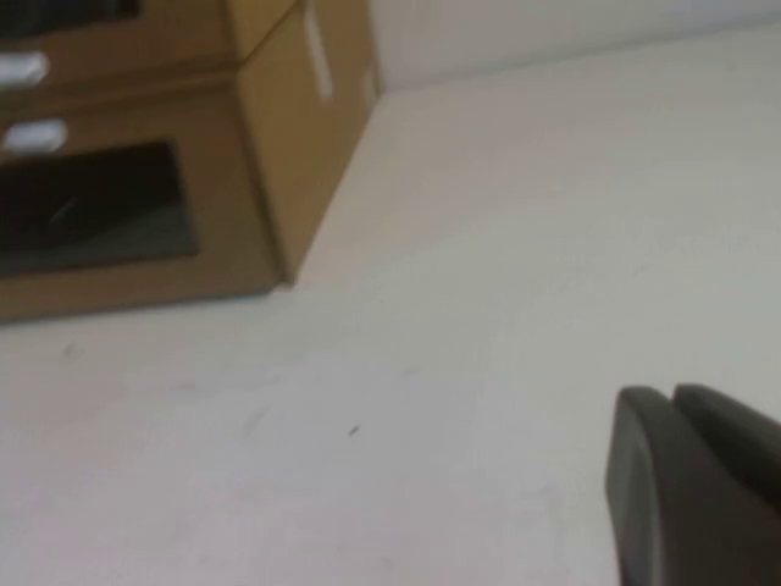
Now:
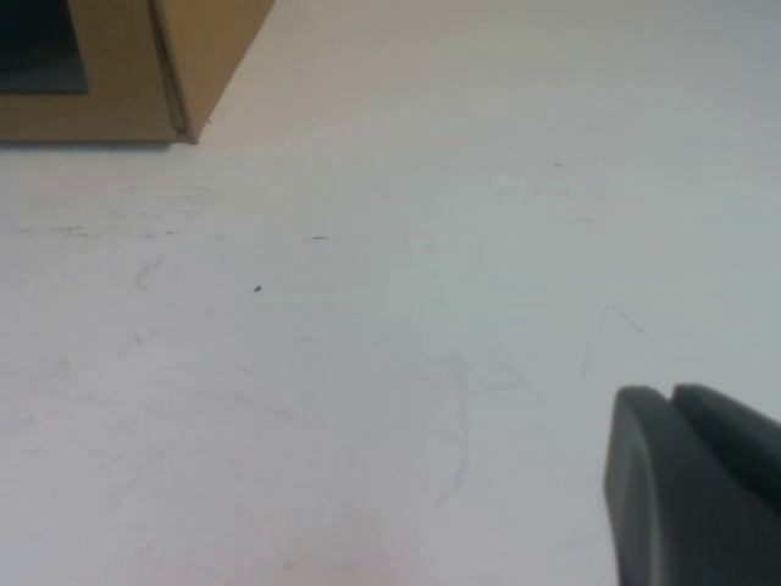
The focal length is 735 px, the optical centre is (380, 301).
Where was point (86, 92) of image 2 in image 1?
[197, 252]
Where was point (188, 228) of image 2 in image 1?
[289, 373]
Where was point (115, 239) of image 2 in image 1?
[224, 389]
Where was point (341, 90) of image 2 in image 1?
[425, 222]
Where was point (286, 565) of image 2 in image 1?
out of view
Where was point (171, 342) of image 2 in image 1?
[277, 491]
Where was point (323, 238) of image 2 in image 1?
[415, 374]
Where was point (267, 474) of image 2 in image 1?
out of view
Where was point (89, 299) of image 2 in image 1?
[203, 451]
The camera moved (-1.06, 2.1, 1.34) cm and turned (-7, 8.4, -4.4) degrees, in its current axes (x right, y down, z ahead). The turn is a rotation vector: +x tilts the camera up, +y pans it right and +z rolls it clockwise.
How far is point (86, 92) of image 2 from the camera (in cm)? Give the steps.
Match in image 1: (197, 252)
Lens distortion: small
Corrected for the turn = (197, 252) rotated by (7, -8.4, 4.4) degrees = (81, 136)
Parallax in y = 136 − 92 = 44 px
Pixels from centre = 136 − 301 = -165 px
Depth = (focal length × move down − pixels from centre × move ahead) ÷ parallax = (735 × 2.1 − (-165) × 1.34) ÷ 44 = (1543.5 − (-221.1)) ÷ 44 = 1764.6 ÷ 44 = 40.1 cm
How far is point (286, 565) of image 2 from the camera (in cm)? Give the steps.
Match in image 1: out of view, so can't triangulate
Depth by eye ≈ 23.3 cm
